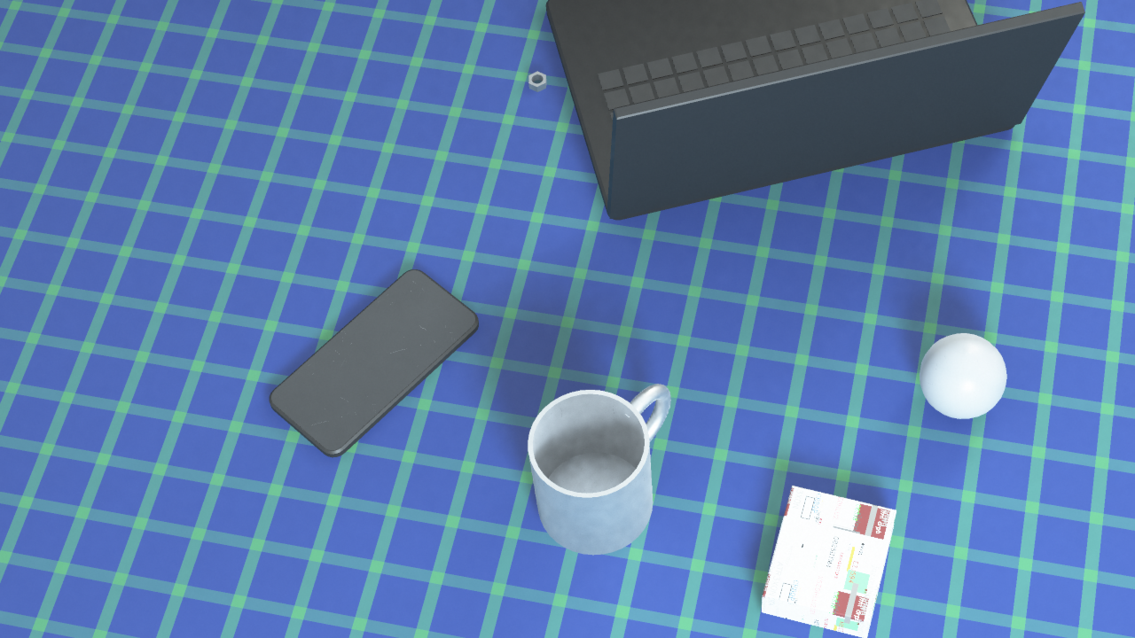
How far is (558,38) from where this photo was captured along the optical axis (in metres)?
1.532

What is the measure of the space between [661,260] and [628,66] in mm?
168

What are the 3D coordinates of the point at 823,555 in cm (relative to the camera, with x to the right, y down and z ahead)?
(16.2, 14.9, 128.0)

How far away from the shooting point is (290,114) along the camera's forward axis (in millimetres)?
1525

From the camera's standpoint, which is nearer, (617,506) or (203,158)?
(617,506)

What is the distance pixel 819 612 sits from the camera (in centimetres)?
126.6

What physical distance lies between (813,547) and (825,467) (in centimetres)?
7.7

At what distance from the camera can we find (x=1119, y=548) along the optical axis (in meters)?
1.301

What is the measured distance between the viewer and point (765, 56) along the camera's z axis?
151.1 cm

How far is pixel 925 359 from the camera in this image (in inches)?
52.63

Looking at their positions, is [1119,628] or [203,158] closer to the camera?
[1119,628]

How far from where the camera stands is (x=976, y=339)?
1328 mm

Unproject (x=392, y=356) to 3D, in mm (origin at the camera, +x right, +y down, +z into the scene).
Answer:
(-121, 26, 1399)

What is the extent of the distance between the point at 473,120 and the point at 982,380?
1.430 feet

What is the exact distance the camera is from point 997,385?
1320 millimetres

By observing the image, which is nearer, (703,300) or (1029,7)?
(703,300)

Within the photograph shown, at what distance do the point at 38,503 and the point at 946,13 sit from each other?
749mm
